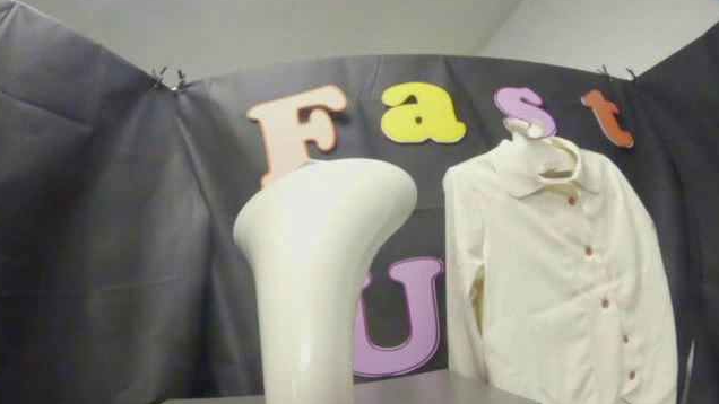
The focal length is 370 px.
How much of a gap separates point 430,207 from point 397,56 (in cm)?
61.6

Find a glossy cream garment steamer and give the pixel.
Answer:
[315,317]

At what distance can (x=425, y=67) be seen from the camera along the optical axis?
112.5 centimetres

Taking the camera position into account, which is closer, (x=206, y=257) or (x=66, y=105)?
(x=66, y=105)

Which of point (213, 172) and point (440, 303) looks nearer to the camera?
point (440, 303)

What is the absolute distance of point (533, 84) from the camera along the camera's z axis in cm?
114.6

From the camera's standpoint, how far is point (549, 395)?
40.5cm

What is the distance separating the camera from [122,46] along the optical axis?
166.2 cm

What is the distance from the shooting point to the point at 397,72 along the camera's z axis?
43.36 inches

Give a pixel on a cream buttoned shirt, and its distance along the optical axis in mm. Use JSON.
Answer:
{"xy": [564, 306], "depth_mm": 482}

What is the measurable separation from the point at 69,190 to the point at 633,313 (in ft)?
3.285

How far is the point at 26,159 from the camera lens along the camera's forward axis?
1.353ft

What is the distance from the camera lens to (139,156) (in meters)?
0.736

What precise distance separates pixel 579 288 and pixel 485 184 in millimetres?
242

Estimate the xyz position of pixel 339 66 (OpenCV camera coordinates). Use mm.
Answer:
(-49, -500, 1103)

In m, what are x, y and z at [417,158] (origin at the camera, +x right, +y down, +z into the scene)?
(0.152, -0.134, 0.961)

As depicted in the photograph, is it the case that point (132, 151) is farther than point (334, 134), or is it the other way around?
point (334, 134)

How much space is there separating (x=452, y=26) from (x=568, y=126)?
1834 millimetres

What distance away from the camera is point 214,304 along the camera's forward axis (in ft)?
2.389
